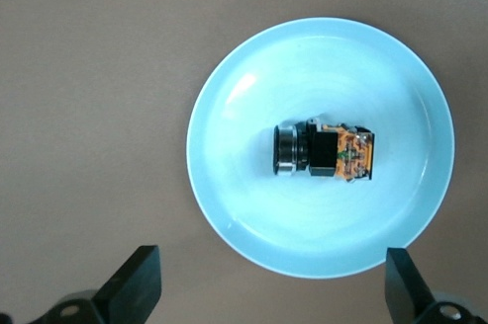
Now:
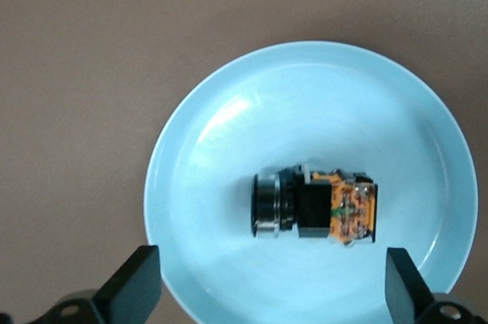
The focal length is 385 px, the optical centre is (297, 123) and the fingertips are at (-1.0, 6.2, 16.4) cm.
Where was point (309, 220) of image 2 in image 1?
[320, 161]
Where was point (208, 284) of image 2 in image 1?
[238, 215]
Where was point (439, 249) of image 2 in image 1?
[423, 189]
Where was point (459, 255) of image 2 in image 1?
[438, 194]
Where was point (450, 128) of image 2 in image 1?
[435, 92]
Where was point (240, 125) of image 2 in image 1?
[263, 87]
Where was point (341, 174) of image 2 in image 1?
[345, 126]
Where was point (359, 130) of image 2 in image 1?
[360, 92]
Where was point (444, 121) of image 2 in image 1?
[430, 85]
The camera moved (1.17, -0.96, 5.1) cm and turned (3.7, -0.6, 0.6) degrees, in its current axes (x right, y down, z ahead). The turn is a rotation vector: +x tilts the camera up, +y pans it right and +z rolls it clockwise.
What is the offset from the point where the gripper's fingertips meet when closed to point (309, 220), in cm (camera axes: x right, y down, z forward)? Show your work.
Match in image 1: (320, 161)
Lens distortion: small
Corrected for the turn = (320, 161) rotated by (-3.7, 0.6, -0.6) degrees = (325, 186)
Shift in y = 186 − 220 = -34 px
Pixels from centre = 186 − 123 = 63 px
Depth = (focal length × move down − pixels from centre × move ahead) ÷ shift = (385 × (-0.96) − 63 × 5.1) ÷ (-34) = (-369.6 − 321.3) ÷ (-34) = -690.9 ÷ (-34) = 20.3 cm
Right of the camera = (x − centre x) × depth ÷ focal length = (309 − 297) × 20.3 ÷ 385 = 0.6 cm
Down from the camera = (y − centre y) × depth ÷ focal length = (220 − 123) × 20.3 ÷ 385 = 5.1 cm
Offset = (right, down, depth) − fingertips = (0.6, 5.1, 20.3) − (-1.0, 6.2, 16.4) = (1.6, -1.1, 3.9) cm
Between the fingers? no
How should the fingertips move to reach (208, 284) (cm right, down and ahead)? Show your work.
Match in image 1: (238, 215)
Lens distortion: small
Corrected for the turn = (238, 215) rotated by (-3.7, 0.6, -0.6) degrees = (242, 242)
Shift in y = 242 − 284 = -42 px
Pixels from centre = 242 − 123 = 119 px
Depth = (focal length × move down − pixels from centre × move ahead) ÷ shift = (385 × (-0.96) − 119 × 5.1) ÷ (-42) = (-369.6 − 606.9) ÷ (-42) = -976.5 ÷ (-42) = 23.2 cm
Right of the camera ≈ -5.4 cm
Down from the camera ≈ 9.9 cm
Offset = (right, down, depth) − fingertips = (-5.4, 9.9, 23.2) − (-1.0, 6.2, 16.4) = (-4.4, 3.7, 6.8) cm
Between the fingers? no
